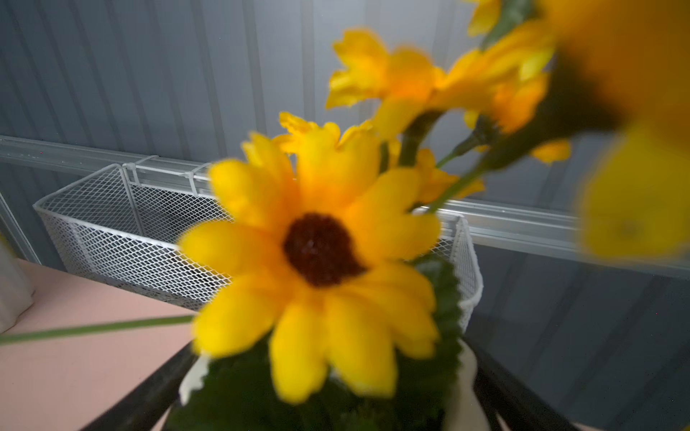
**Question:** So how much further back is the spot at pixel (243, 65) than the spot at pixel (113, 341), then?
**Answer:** About 0.082 m

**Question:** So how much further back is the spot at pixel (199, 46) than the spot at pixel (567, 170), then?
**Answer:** About 0.040 m

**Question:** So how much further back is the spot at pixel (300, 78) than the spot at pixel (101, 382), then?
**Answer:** About 0.097 m

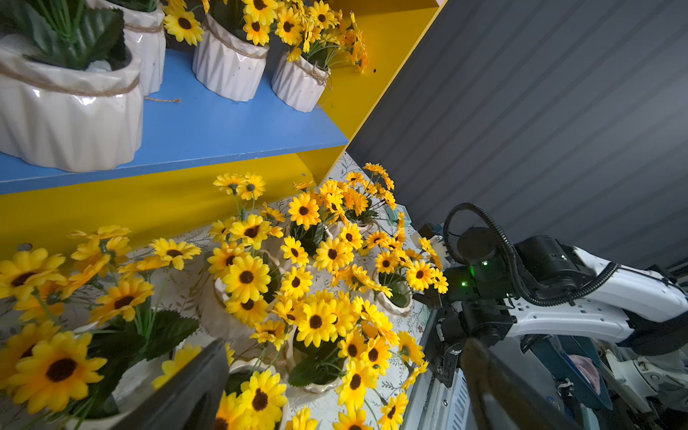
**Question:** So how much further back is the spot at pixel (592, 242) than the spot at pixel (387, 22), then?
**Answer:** About 0.176 m

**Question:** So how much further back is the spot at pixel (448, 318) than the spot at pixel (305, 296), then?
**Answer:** About 0.260 m

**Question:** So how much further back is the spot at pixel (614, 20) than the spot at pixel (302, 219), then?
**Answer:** About 0.192 m

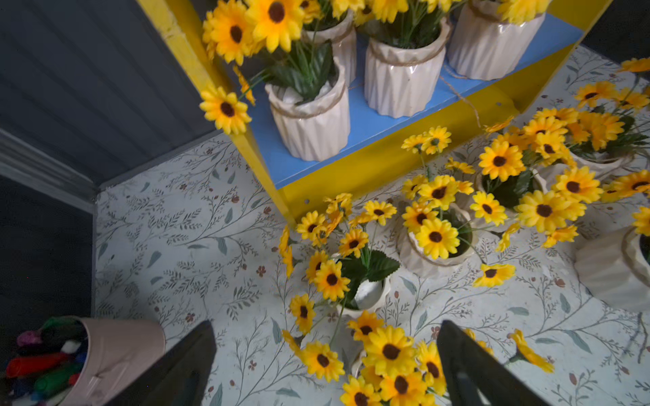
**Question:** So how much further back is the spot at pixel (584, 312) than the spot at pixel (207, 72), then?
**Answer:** About 0.145 m

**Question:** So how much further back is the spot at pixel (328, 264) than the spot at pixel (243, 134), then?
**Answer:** About 0.031 m

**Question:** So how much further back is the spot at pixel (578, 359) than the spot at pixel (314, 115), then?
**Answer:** About 0.055 m

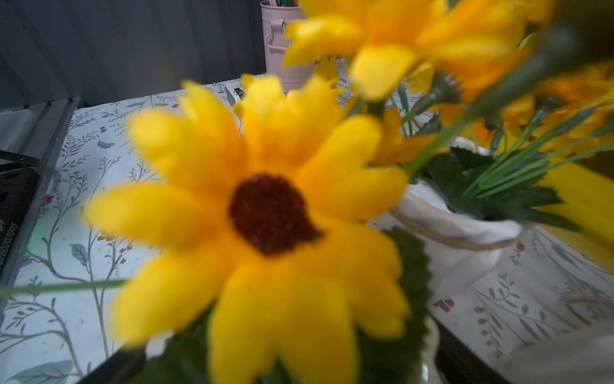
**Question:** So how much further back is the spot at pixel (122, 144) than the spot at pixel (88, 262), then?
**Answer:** About 0.109 m

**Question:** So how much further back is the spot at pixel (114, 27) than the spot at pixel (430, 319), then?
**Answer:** About 0.284 m

